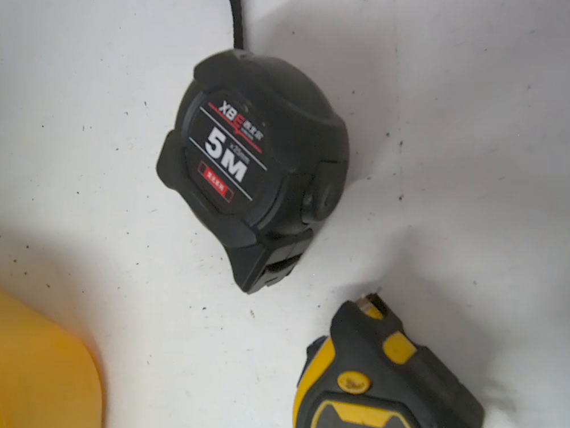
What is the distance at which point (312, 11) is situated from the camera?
166 mm

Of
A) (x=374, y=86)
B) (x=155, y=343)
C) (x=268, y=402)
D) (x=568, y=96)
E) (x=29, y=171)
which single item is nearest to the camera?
(x=568, y=96)

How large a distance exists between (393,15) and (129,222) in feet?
0.572

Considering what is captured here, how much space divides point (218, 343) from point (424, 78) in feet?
0.483

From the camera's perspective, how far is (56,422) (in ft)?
0.695

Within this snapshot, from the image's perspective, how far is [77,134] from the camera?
0.258 metres

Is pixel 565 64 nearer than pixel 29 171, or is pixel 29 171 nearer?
pixel 565 64

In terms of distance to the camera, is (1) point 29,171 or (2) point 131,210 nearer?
(2) point 131,210

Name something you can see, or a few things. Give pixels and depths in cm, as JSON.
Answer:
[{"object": "black tape measure", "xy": [254, 167], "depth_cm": 13.3}]

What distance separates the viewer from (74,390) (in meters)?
0.225

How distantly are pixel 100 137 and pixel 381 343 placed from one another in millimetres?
209

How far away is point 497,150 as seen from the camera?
13.0 cm

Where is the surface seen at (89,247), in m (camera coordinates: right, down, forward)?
(-0.128, 0.021, 0.254)

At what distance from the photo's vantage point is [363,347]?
0.400 feet

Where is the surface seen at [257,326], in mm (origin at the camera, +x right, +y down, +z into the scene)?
(-13, 51, 182)

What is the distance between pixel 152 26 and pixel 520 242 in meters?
0.205

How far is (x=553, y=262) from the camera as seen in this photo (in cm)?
12.1

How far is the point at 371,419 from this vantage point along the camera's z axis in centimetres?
11.9
